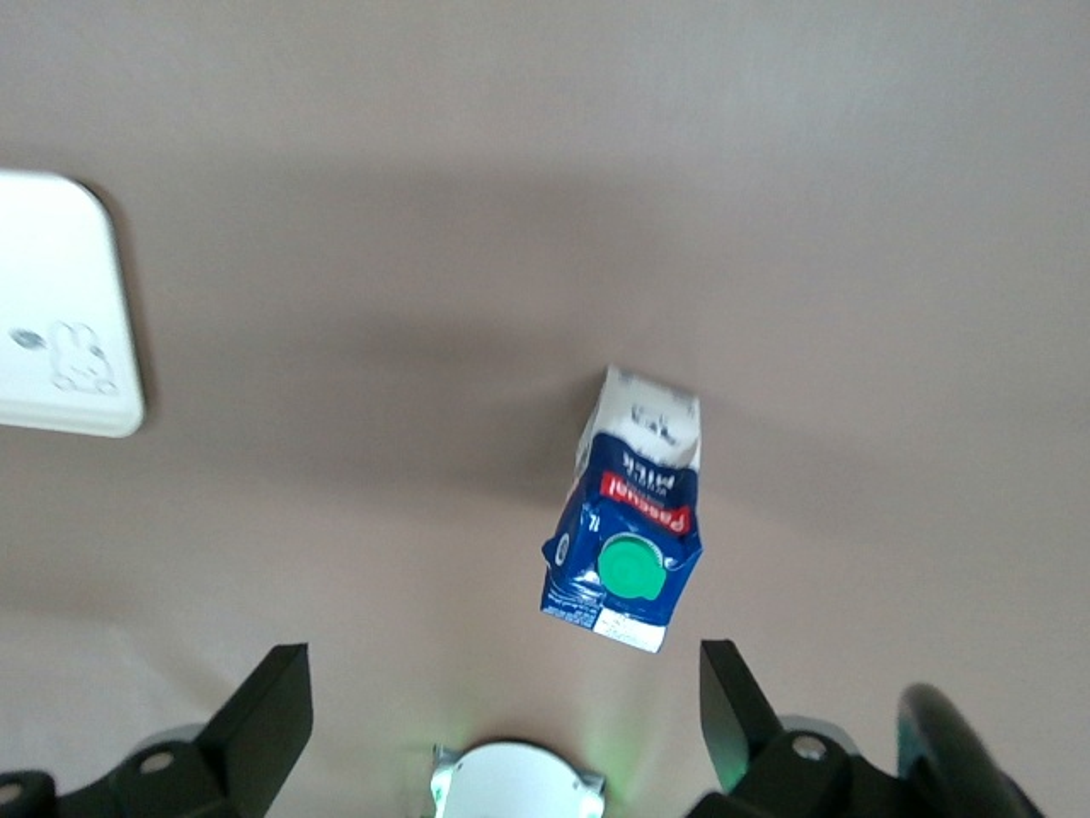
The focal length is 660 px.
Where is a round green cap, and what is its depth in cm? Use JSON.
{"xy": [627, 564], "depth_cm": 34.2}
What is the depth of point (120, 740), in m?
0.78
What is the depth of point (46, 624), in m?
0.71
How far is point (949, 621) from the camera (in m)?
0.56
